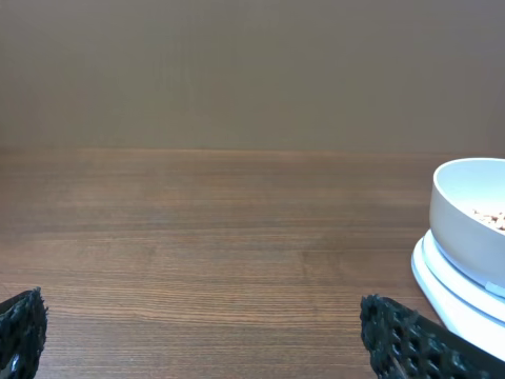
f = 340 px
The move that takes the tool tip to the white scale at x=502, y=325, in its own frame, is 225 mm to the right, 138 mm down and 120 mm forward.
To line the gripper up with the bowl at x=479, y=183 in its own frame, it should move 275 mm to the right and 76 mm down.
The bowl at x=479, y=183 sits 377 mm from the gripper's fingertips.
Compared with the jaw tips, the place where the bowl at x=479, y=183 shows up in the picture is higher.
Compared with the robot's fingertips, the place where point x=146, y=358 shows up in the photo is lower.
